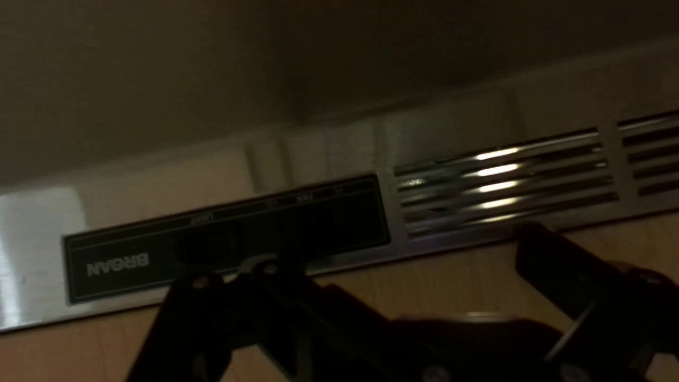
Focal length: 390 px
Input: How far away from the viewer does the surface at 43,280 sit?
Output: Approx. 17.4 centimetres.
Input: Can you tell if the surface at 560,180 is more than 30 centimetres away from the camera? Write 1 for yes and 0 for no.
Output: 0
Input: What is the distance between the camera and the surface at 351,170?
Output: Approx. 16.2 centimetres.
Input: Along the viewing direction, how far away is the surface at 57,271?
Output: Approx. 17.4 centimetres.
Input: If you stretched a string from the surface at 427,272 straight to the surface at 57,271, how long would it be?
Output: Approx. 16.2 centimetres.
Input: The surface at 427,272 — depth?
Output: Approx. 15.8 centimetres.
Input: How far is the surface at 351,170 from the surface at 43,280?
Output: Approx. 14.6 centimetres.
